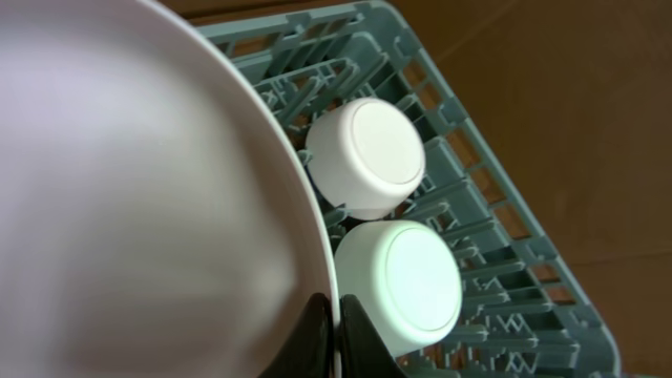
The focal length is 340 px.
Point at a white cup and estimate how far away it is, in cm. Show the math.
Pixel: (397, 271)
Opposite edges: (357, 227), (448, 333)
Apparent size = √((448 − 357)² + (333 − 227)²) = 140 px
Physical size ≈ 10.4 cm
Distance from the camera = focal length × physical size ÷ apparent size = 340 × 10.4 ÷ 140 = 25.3 cm
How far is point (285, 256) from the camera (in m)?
0.115
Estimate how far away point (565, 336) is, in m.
0.387
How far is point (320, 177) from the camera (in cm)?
27.9
